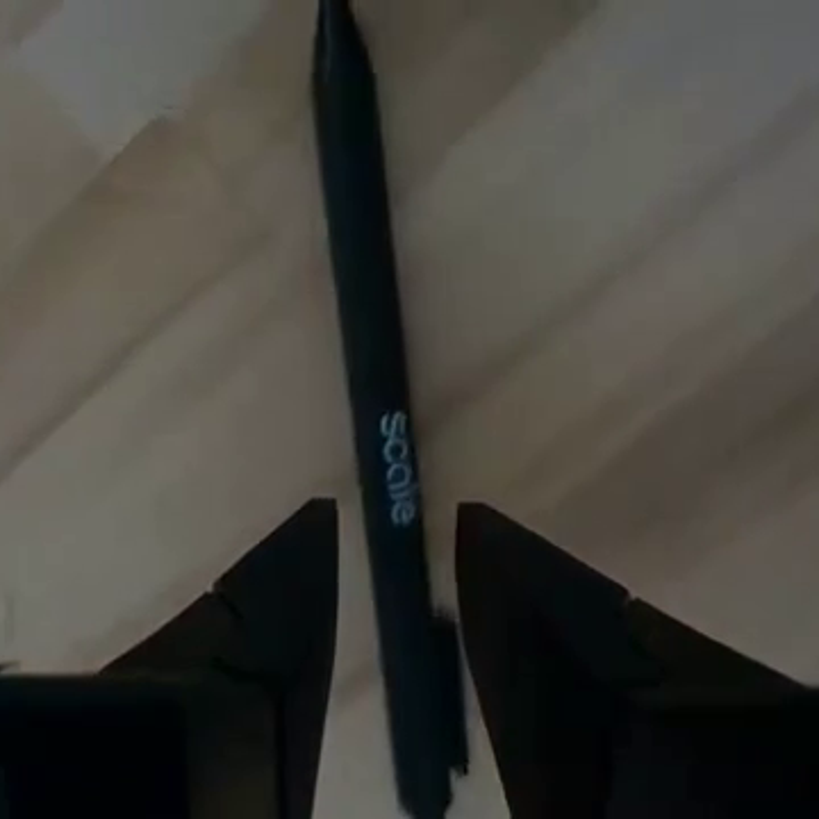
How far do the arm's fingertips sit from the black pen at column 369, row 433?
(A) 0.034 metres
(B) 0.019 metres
(B) 0.019 metres
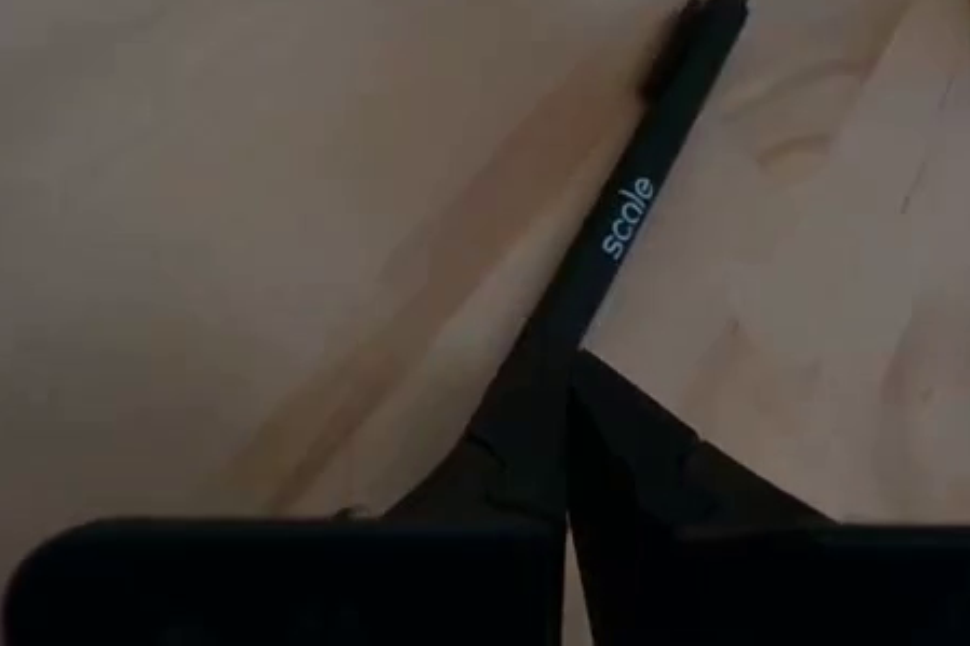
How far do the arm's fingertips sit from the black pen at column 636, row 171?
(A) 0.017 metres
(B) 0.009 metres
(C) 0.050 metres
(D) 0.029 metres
(C) 0.050 metres
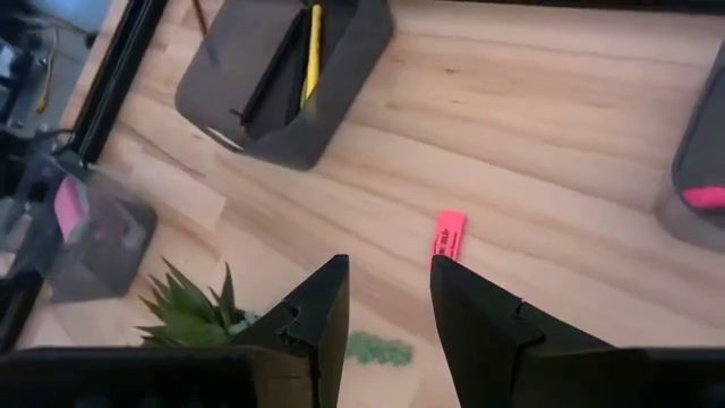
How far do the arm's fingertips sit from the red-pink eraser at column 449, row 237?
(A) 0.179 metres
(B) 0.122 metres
(A) 0.179 metres
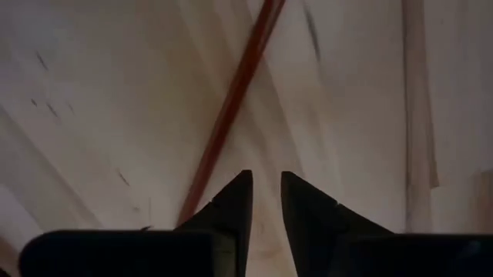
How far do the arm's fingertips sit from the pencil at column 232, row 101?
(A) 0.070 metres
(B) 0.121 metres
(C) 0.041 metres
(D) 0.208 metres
(C) 0.041 metres
